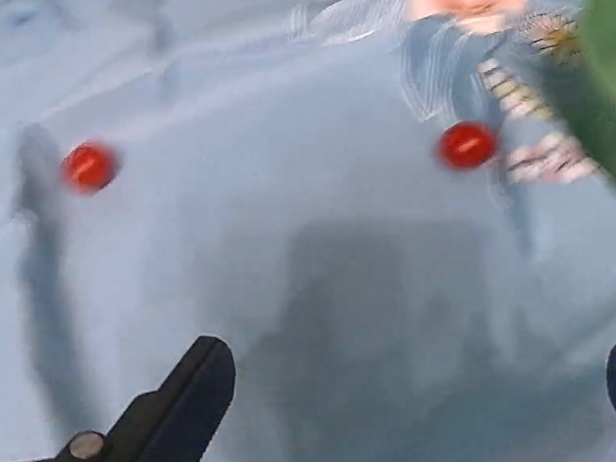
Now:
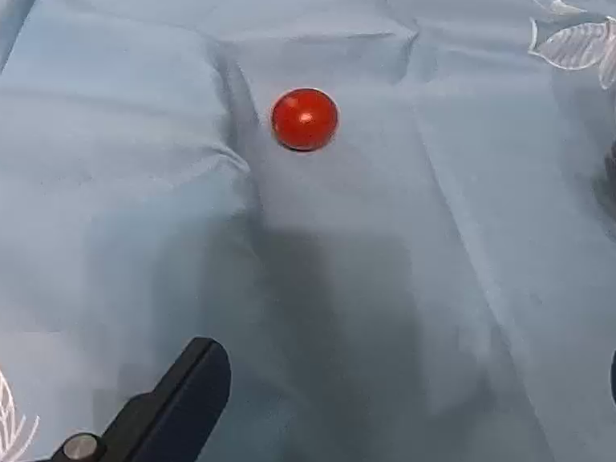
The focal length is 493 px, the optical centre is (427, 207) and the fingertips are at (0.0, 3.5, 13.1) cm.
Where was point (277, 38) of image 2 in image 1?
[74, 102]
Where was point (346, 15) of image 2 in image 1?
[124, 65]
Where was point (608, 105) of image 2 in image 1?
[392, 66]
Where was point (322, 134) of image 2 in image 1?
[102, 176]
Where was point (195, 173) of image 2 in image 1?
[5, 233]
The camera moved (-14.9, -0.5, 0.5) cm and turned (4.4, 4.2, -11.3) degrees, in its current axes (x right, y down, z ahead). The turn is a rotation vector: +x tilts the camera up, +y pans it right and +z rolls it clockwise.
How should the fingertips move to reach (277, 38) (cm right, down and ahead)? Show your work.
Same point in image 1: (74, 102)
Lens distortion: too large to triangulate
Estimated depth ≈ 22.2 cm
Right of the camera ≈ -7.3 cm
Down from the camera ≈ -8.2 cm
Offset = (right, down, depth) − fingertips = (-7.3, -8.2, 22.2) − (0.0, 3.5, 13.1) = (-7.3, -11.7, 9.1) cm
Is that point where the fingertips would close? no
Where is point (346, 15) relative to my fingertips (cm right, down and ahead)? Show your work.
Same point in image 1: (124, 65)
Lens distortion: too large to triangulate
Estimated depth ≈ 24.7 cm
Right of the camera ≈ -4.3 cm
Down from the camera ≈ -10.3 cm
Offset = (right, down, depth) − fingertips = (-4.3, -10.3, 24.7) − (0.0, 3.5, 13.1) = (-4.3, -13.8, 11.6) cm
Is that point where the fingertips would close? no
